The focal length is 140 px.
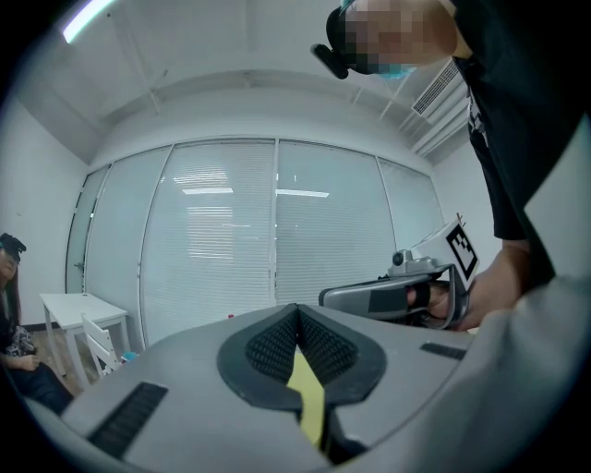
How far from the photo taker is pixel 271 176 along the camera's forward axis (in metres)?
1.11

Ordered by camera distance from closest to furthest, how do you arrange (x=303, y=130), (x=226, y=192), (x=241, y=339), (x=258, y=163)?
(x=241, y=339) < (x=226, y=192) < (x=258, y=163) < (x=303, y=130)

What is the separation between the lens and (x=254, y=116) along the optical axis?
1251 mm

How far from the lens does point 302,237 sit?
1030 mm

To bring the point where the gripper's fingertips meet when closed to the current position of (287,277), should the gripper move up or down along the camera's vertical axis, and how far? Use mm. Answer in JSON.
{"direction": "down", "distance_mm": 244}

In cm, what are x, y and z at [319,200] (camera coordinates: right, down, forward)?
(20.5, -29.4, 112.4)

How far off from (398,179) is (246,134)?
1.74 metres

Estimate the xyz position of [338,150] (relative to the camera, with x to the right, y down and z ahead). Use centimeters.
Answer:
(45.4, -89.9, 129.8)

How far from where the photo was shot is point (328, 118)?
1404 mm

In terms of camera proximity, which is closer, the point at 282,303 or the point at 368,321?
the point at 368,321

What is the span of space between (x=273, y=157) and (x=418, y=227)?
1.67 metres

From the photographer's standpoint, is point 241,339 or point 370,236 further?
point 370,236

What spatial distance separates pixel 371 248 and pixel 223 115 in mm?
2114

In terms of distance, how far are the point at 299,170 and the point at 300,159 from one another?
0.441 feet

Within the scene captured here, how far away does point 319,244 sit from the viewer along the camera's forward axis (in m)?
1.04

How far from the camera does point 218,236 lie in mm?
948

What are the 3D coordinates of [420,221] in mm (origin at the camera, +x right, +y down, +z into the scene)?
(1420, -160, 1261)

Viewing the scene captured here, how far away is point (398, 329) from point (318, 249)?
0.98 m

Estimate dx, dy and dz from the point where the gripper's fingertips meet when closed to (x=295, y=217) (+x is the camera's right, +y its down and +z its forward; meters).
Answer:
(-0.010, -0.190, 0.949)

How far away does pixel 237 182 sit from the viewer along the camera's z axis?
106.2 cm

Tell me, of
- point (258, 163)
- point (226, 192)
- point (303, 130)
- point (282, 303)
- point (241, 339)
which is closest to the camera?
point (241, 339)

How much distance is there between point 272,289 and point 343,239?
0.66m

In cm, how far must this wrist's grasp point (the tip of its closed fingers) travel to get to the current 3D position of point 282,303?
90.3

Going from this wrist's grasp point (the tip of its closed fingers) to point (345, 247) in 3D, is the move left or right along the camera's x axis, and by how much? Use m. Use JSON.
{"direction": "right", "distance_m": 0.392}

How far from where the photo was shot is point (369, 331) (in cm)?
6.2

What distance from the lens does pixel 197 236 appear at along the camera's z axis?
3.024 feet

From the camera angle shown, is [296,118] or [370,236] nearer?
[370,236]
